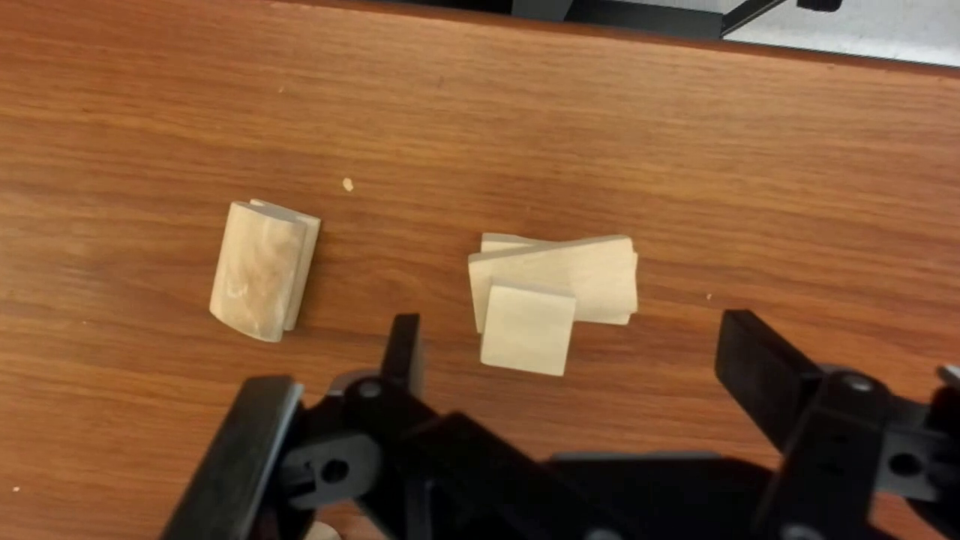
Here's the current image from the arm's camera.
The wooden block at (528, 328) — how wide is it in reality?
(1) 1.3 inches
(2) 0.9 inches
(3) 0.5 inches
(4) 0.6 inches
1
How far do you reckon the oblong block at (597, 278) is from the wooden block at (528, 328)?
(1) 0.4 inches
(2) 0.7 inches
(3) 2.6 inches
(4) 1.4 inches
4
